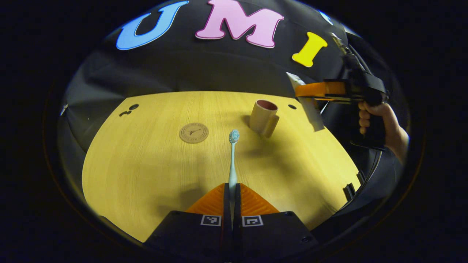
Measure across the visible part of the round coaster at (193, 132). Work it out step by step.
Physical span ≈ 8.4 cm
Edges: (179, 133), (208, 133)
Apparent span = 208 - 179 = 29 px
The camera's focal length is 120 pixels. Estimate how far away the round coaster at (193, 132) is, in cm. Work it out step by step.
Depth = focal length · physical span / apparent span = 120 · 8.4 / 29 = 34.8 cm
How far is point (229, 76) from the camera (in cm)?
48.4
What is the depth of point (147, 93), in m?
0.43
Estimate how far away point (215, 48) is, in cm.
34.6
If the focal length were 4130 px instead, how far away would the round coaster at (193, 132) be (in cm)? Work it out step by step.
Depth = focal length · physical span / apparent span = 4130 · 8.4 / 29 = 1196.3 cm
